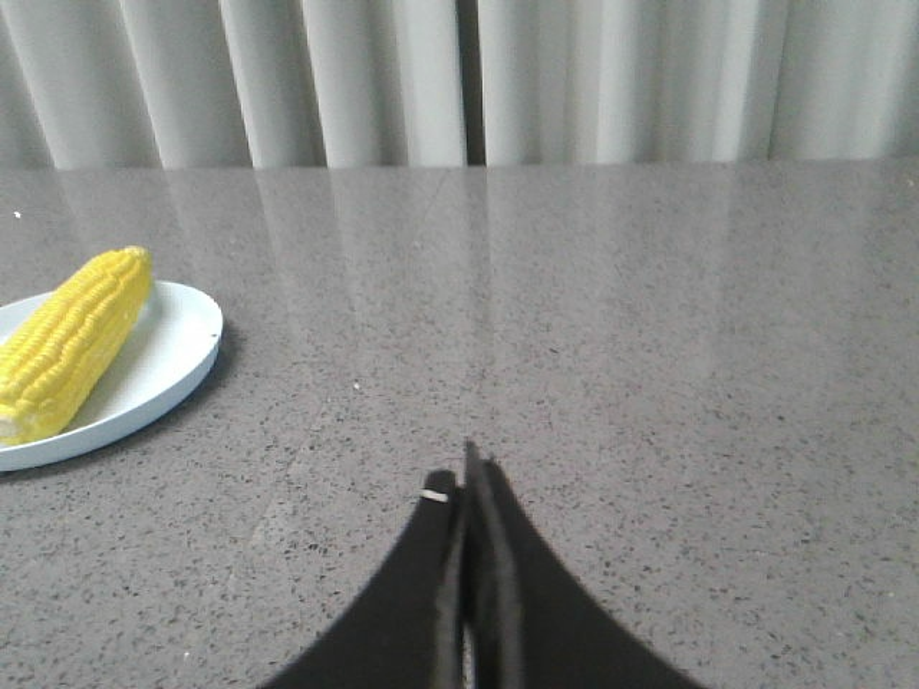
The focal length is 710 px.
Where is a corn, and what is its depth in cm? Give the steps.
Pixel: (65, 345)
Endpoints: (31, 316), (105, 368)
Apparent span = sqrt((105 - 31)^2 + (368 - 316)^2) = 90 px
Actual span ≈ 5.1 cm
Distance from the camera = focal length * actual span / apparent span = 710 * 5.1 / 90 = 40.2 cm
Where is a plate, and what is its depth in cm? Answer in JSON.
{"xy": [167, 355], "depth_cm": 44.2}
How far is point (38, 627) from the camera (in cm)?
27.1
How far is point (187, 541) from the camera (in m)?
0.306
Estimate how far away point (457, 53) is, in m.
0.698
